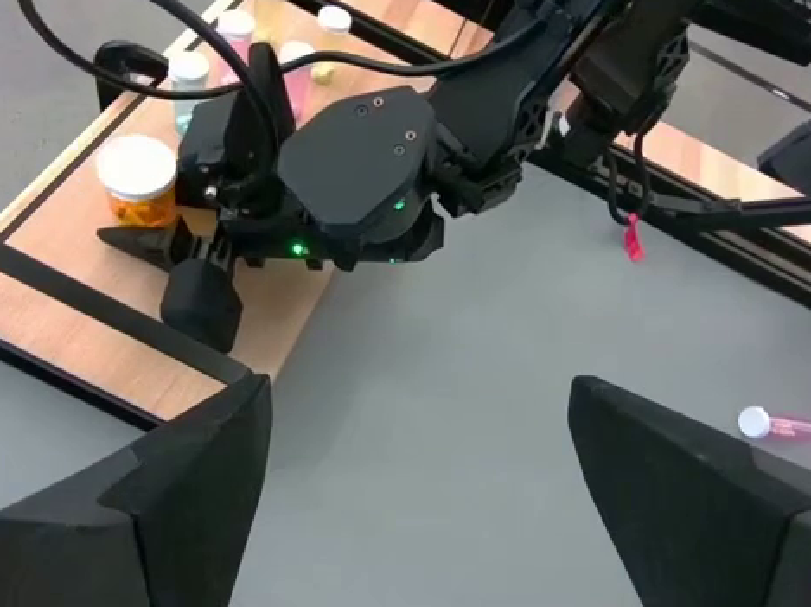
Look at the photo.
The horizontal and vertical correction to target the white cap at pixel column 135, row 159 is 0.16m left and 0.02m up.
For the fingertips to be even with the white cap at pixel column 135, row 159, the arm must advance 0.25m.
